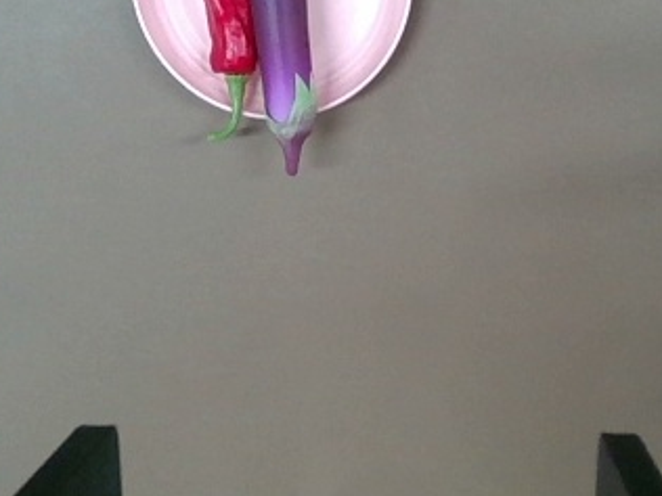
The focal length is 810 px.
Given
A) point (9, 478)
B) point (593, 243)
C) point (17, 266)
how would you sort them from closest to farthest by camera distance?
point (593, 243) < point (17, 266) < point (9, 478)

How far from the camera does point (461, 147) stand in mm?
606

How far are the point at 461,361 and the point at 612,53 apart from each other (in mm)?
268

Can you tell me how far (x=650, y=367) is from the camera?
0.64 metres

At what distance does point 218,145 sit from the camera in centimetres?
62.4

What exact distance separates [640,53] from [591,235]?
14.4 cm

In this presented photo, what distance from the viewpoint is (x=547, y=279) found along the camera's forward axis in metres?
0.63

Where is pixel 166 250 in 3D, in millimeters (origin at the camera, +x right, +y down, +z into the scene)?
(-127, 0, 653)

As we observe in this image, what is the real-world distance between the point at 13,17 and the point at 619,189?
1.547 ft

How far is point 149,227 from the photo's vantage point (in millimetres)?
648

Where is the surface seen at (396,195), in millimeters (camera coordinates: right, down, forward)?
(51, -41, 622)

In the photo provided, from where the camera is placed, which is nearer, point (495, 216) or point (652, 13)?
point (652, 13)

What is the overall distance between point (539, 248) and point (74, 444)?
51.8 cm

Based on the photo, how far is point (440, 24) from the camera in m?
0.58

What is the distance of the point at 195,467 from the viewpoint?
2.321 ft

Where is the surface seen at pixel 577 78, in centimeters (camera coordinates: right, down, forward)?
(18.3, -12.6, 58.2)

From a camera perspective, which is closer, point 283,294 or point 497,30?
point 497,30

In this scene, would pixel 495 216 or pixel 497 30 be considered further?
pixel 495 216

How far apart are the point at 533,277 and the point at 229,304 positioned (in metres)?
0.24

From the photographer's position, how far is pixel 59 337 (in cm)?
68.3

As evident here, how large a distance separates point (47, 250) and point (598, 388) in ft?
1.48

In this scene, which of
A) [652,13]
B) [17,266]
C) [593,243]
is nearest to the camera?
[652,13]

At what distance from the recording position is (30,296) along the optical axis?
0.67 meters
